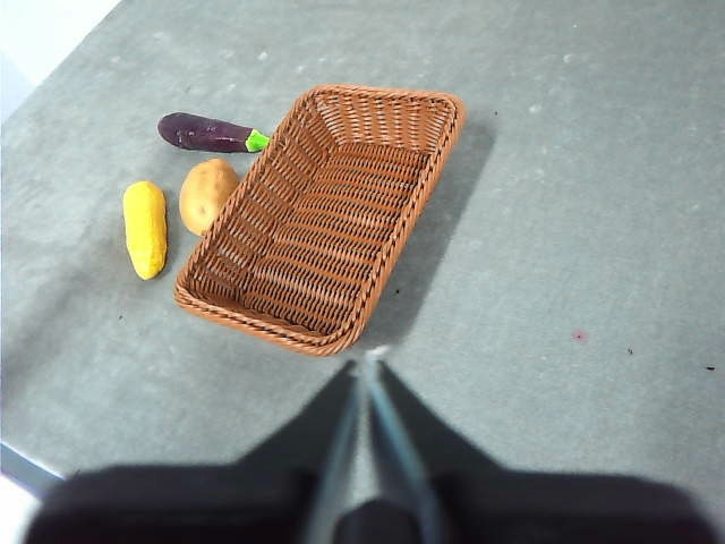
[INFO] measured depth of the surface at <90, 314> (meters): 0.561
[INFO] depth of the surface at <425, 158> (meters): 0.543
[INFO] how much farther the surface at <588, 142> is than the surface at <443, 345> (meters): 0.071
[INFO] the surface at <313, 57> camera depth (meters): 0.708
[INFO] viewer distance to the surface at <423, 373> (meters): 0.424
